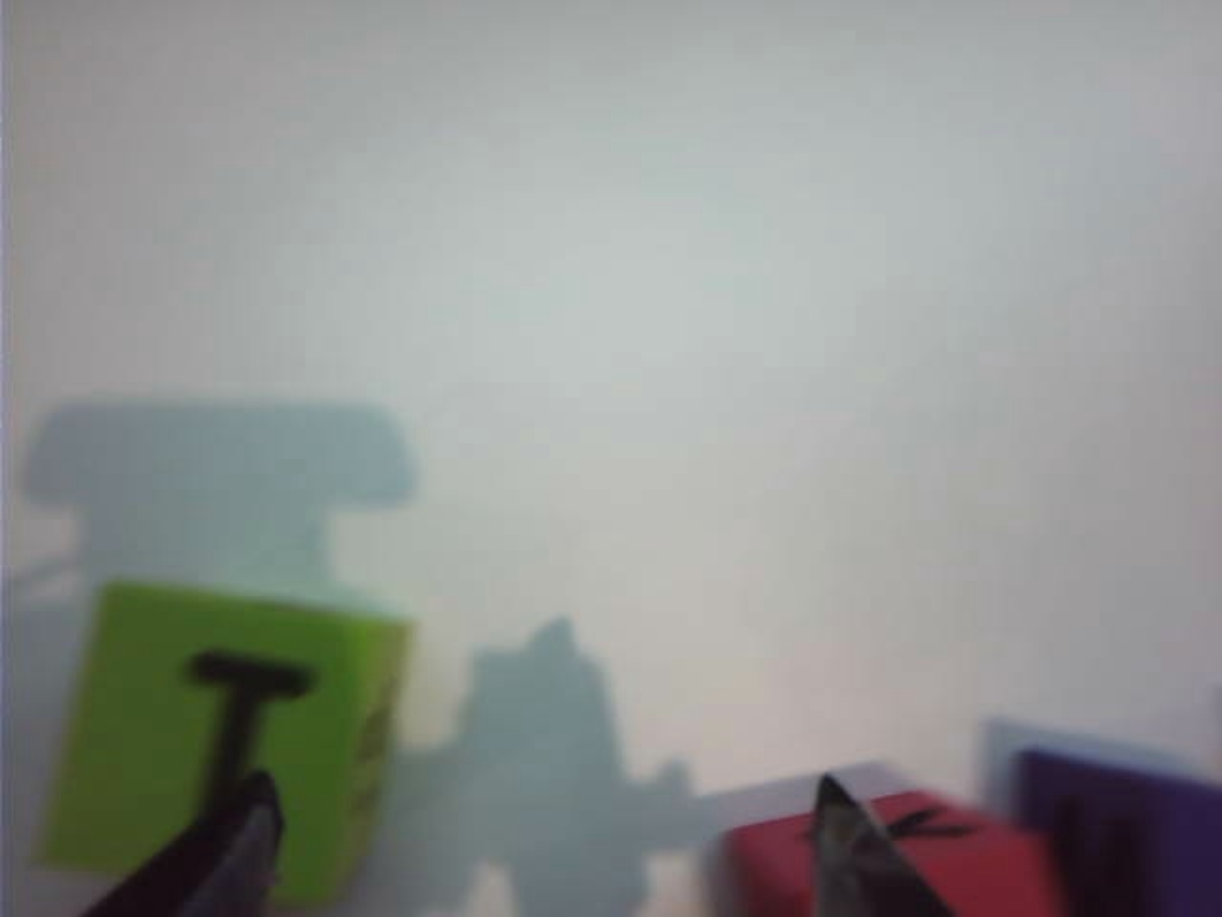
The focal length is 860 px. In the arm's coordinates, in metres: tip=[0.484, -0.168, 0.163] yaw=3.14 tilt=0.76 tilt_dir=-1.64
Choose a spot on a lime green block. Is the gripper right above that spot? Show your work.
Lime green block: at (188, 663)
Going straight down, the gripper lands at: (554, 742)
Offset right in the image ≈ -0.066 m
Offset up in the image ≈ 0.015 m
Image right, in the arm's axes = (cos(yaw), sin(yaw)) = (cos(3.14), sin(3.14)) = (-1.000, 0.002)
Image up, in the arm's axes = (-sin(yaw), cos(yaw)) = (-0.002, -1.000)
Move = offset right × image right + offset up × image up = -0.066 × (-1.000, 0.002) + 0.015 × (-0.002, -1.000) = (0.066, -0.015) m
Goal = tip + move = (0.484, -0.168) + (0.066, -0.015) = (0.550, -0.183) m
Length of the move = √(0.066² + (-0.015)²) = 0.068 m
Lined up (within 0.02 m)? 0.068 ≥ 0.02, so no
